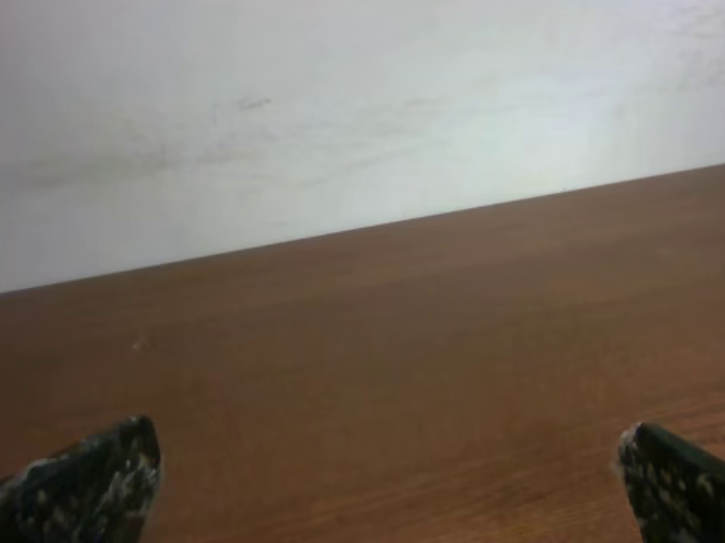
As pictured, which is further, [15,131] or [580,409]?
[15,131]

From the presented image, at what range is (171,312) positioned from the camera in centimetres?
51.7

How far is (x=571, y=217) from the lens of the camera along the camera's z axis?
573mm

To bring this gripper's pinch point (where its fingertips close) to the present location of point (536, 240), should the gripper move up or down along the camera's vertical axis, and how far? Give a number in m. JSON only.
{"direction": "up", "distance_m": 0.069}

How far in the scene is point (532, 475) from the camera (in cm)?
28.0

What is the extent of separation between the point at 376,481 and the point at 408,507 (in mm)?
27

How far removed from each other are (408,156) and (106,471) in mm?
560

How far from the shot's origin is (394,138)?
1.941 feet

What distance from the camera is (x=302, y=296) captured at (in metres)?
0.507

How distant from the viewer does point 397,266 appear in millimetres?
532

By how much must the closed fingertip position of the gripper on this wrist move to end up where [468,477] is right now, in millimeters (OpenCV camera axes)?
(57, 89, 192)

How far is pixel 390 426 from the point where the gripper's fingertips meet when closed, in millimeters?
249

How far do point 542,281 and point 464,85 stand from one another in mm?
261

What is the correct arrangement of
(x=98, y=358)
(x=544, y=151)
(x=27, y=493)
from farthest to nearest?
(x=544, y=151)
(x=98, y=358)
(x=27, y=493)

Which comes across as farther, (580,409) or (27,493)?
(580,409)

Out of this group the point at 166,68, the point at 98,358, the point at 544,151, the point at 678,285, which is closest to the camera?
the point at 678,285

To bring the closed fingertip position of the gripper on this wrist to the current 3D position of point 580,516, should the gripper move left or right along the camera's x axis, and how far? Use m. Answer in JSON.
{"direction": "right", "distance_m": 0.110}

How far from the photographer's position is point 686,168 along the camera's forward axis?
2.130 feet

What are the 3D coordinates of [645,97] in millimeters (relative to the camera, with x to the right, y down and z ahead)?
(364, -224, 598)

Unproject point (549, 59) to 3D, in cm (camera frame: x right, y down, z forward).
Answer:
(22.2, -25.3, 56.6)

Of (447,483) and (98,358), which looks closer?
(447,483)

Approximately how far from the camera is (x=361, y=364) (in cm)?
39.6

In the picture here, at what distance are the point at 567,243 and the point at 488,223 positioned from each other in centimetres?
10.4

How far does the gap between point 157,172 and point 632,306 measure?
519mm

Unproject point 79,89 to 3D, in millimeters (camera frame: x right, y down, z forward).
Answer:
(-295, -191, 536)

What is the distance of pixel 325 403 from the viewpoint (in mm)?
362

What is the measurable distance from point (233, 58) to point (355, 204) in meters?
0.213
